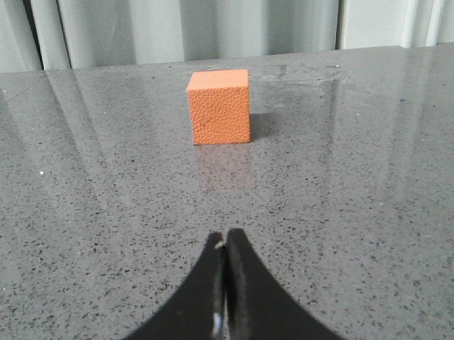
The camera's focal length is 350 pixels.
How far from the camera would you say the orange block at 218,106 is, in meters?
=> ~0.338 meters
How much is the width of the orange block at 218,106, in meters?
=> ~0.059 meters
